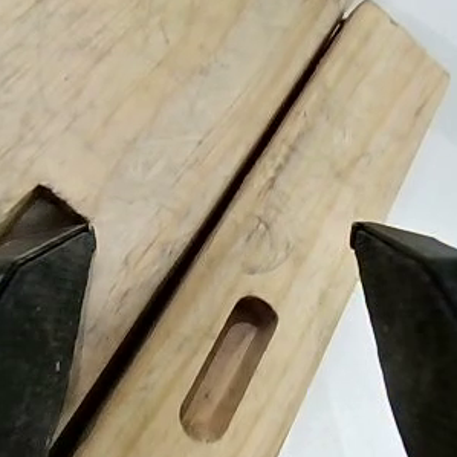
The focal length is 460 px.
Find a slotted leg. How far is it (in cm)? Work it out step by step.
Pixel: (271, 318)
Edges: (190, 268), (322, 351)
Apparent size = √((322 − 190)² + (351 − 268)²) = 156 px
Actual size ≈ 3.6 cm
Distance = focal length × actual size / apparent size = 460 × 3.6 / 156 = 10.6 cm
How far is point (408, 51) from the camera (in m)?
0.141
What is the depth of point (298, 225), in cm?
11.5
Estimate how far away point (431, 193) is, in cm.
15.4
